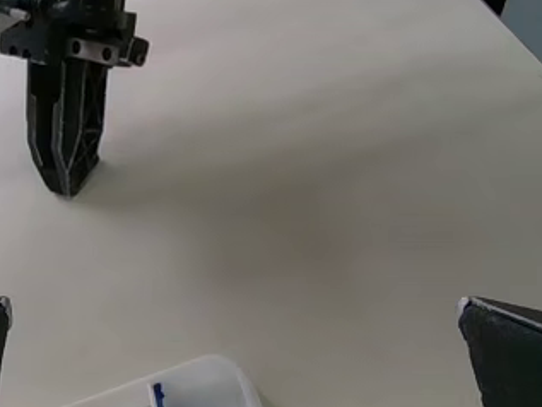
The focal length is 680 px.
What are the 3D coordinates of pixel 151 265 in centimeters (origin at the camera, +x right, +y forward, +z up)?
(-5.8, 31.9, -3.0)

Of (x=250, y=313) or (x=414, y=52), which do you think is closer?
(x=250, y=313)

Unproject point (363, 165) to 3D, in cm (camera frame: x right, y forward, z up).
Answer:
(4.3, 33.6, 1.8)

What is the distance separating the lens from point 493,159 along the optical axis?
32.1cm

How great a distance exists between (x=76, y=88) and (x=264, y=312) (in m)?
0.145

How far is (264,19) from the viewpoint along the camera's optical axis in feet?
1.446

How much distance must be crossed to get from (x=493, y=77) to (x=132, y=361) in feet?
0.736

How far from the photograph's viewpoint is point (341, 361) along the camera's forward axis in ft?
0.868

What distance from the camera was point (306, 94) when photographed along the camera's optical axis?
381 millimetres

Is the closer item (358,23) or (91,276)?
(91,276)

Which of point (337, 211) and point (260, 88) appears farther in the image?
point (260, 88)

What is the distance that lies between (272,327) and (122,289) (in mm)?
78

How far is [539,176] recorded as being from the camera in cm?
30.9

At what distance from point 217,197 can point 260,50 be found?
0.387ft

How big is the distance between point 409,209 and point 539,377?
0.753ft

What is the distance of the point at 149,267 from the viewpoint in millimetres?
318

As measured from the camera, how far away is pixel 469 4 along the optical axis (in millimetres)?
404

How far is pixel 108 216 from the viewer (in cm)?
34.8

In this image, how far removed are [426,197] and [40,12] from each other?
7.34 inches

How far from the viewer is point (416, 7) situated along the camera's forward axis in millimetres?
413

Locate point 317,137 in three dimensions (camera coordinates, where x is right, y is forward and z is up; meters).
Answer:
(0.022, 0.356, 0.033)
